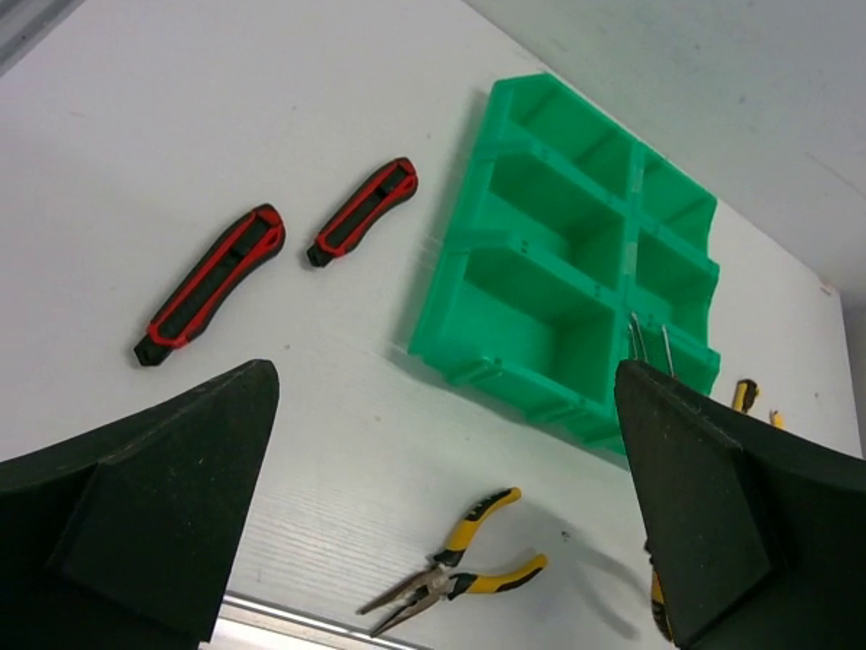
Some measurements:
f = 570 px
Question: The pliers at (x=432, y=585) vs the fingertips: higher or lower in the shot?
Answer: lower

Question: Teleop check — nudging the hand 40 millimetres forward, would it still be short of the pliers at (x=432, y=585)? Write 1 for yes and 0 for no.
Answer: 0

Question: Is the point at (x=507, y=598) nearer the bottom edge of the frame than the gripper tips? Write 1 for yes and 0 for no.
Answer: 1

